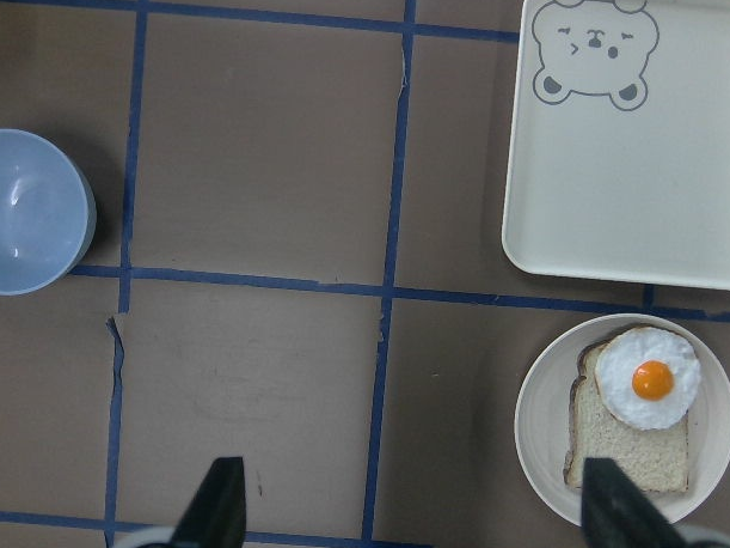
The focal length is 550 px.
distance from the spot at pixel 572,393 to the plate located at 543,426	4 centimetres.
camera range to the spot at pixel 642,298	51 centimetres.
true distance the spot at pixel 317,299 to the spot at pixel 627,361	28 centimetres.
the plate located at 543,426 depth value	50 centimetres.
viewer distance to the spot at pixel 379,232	50 centimetres.
